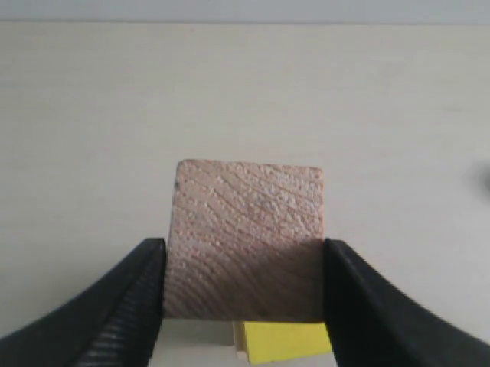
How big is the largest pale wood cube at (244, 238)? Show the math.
Real size ≈ 4.5 cm
Edge pixels: (241, 320), (248, 163)
Size in pixels = √((248 − 241)² + (320 − 163)²) = 157 px
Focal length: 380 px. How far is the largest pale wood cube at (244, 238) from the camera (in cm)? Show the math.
Depth = focal length × real size ÷ size in pixels = 380 × 4.5 ÷ 157 = 10.9 cm
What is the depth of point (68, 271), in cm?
41.0
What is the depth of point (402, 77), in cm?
52.7
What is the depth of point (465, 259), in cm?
44.7
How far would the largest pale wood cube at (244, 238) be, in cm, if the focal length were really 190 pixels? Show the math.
Depth = focal length × real size ÷ size in pixels = 190 × 4.5 ÷ 157 = 5.4 cm
